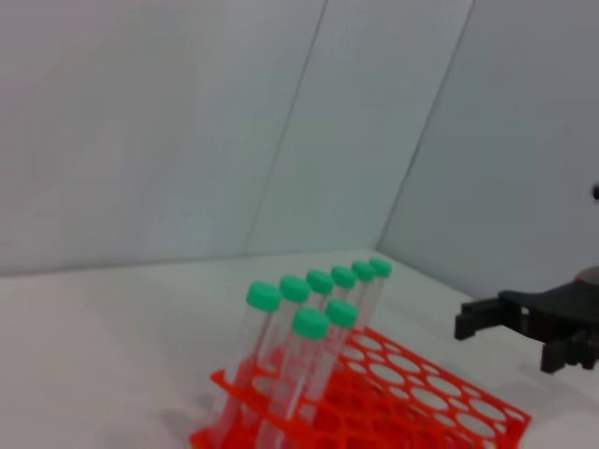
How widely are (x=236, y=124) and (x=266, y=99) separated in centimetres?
5.0

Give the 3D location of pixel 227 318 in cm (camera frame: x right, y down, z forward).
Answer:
(-6.6, 9.2, 57.4)

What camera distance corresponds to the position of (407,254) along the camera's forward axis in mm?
1007

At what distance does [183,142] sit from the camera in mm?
601

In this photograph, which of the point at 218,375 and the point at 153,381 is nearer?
the point at 218,375

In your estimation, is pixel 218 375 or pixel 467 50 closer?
pixel 218 375

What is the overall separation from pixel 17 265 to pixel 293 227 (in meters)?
0.39

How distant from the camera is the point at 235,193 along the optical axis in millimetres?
694

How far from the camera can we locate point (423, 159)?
0.99 meters

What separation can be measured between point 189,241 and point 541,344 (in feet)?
1.73

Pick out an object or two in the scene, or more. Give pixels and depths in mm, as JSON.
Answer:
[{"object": "tubes", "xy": [309, 327], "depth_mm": 328}]

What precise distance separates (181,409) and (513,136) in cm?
70.1

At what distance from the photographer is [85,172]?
532mm

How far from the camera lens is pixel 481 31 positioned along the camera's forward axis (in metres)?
0.93

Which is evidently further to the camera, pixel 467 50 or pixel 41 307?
pixel 467 50

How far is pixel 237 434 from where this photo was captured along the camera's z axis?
370 mm

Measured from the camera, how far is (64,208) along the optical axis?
53.2 cm

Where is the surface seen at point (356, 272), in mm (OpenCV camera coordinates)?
(51, 37, 462)
